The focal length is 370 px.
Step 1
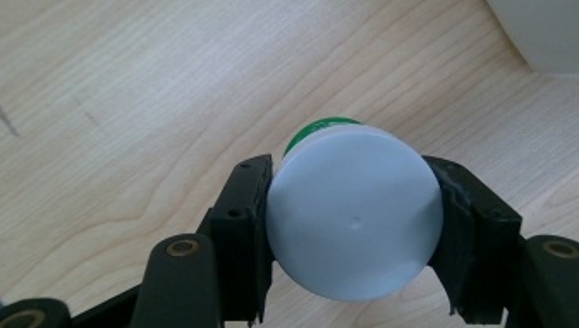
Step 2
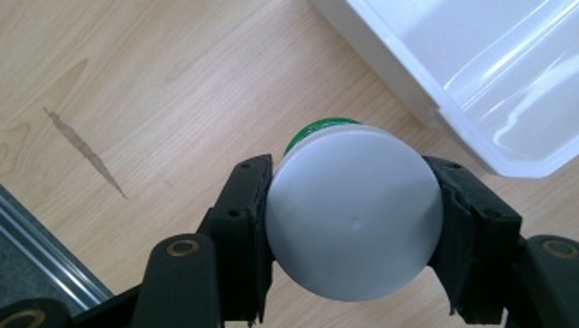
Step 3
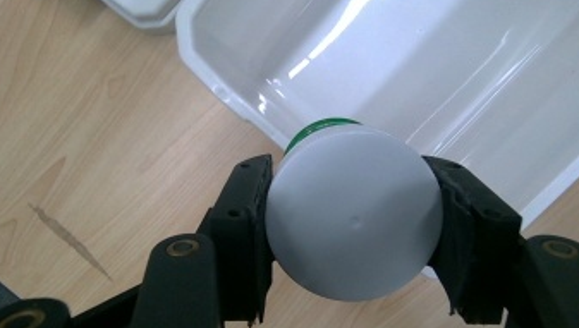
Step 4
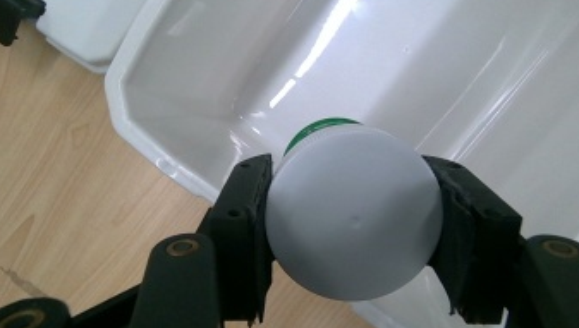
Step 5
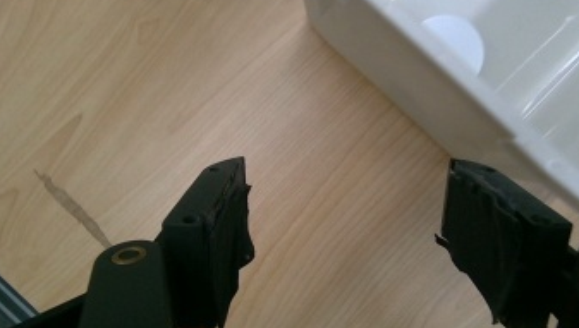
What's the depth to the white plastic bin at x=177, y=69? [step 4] ~178 millimeters
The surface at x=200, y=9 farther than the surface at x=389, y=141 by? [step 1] ~95 millimeters
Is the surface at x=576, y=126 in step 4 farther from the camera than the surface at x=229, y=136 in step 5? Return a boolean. False
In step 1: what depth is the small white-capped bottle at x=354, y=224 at ~77 millimeters
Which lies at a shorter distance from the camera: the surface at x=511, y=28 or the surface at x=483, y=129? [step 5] The surface at x=483, y=129
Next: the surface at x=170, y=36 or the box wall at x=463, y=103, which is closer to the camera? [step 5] The box wall at x=463, y=103
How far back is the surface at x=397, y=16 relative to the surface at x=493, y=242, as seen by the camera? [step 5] ~44 millimeters
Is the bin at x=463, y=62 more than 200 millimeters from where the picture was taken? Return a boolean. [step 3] True
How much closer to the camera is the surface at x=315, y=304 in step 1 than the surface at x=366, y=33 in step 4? 54 millimeters
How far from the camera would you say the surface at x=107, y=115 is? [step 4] ~273 millimeters
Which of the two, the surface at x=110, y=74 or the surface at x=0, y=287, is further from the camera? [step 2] The surface at x=0, y=287
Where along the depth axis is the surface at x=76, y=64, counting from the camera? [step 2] ~294 millimeters
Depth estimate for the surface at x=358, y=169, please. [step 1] ~76 millimeters
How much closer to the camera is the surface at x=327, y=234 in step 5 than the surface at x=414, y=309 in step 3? 52 millimeters
